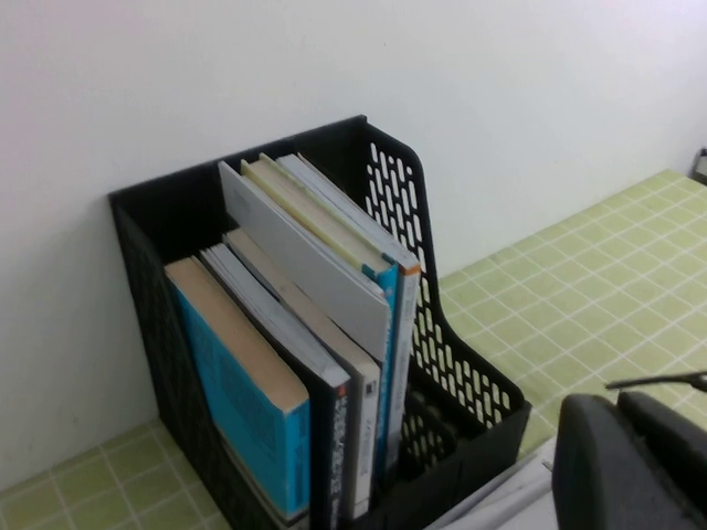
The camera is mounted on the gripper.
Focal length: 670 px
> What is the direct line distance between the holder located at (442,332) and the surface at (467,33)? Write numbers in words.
twenty-nine centimetres
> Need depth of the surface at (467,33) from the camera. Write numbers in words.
sixty-six centimetres
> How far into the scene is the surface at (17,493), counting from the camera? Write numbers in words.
sixty-three centimetres
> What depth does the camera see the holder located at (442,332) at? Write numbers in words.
sixty-six centimetres
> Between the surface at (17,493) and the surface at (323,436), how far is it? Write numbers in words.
thirty-seven centimetres
